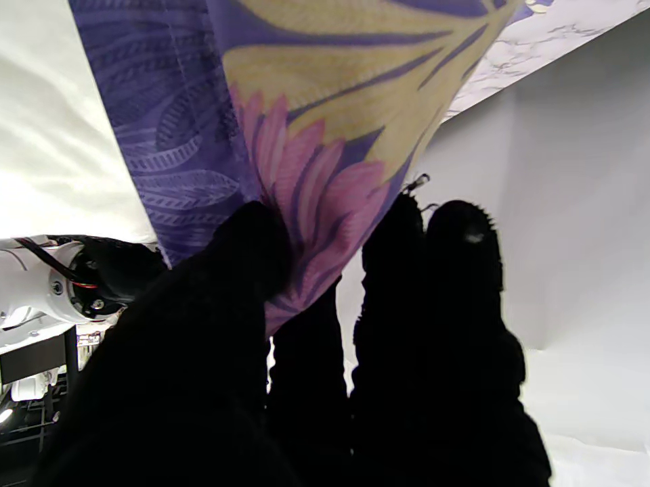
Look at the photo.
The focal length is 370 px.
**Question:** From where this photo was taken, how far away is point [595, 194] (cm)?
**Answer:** 44.4 centimetres.

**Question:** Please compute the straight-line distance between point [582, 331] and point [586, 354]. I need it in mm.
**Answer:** 27 millimetres.

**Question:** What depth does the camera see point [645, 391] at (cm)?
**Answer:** 42.8 centimetres.

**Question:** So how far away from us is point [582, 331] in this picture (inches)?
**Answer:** 17.5 inches.

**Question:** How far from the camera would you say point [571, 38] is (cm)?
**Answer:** 41.5 centimetres.

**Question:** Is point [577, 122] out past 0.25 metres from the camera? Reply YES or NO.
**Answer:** YES.

